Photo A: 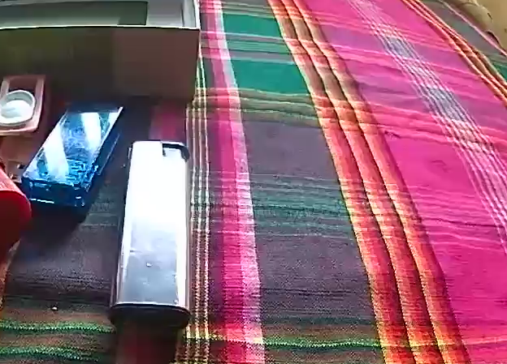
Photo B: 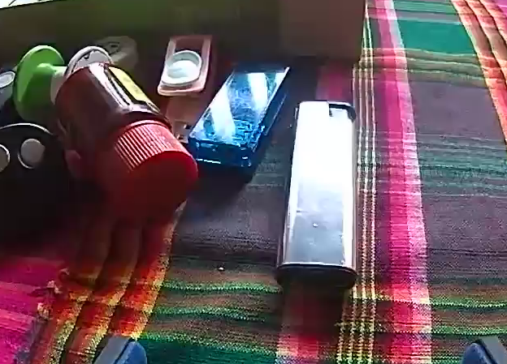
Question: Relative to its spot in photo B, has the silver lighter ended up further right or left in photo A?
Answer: left

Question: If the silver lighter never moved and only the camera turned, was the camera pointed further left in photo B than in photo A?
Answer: yes

